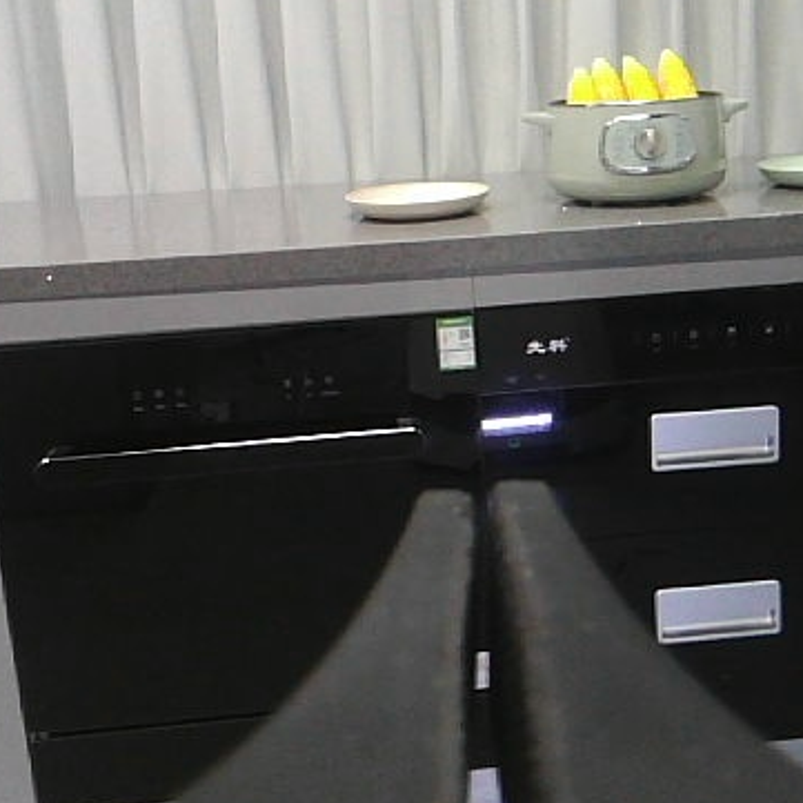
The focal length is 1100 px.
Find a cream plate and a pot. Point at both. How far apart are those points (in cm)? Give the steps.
Cream plate: pixel (470, 196), depth ≈ 142.5 cm
Pot: pixel (615, 152), depth ≈ 138.3 cm
Gap across the image ≈ 18.8 cm
Depth gap = 142.5 − 138.3 = 4.2 cm
Total distance = √(gap across the image² + depth gap²) = √(18.8² + 4.2²) = 19.3 cm
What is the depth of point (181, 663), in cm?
137.4
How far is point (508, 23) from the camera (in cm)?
185.1
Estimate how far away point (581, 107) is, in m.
1.409
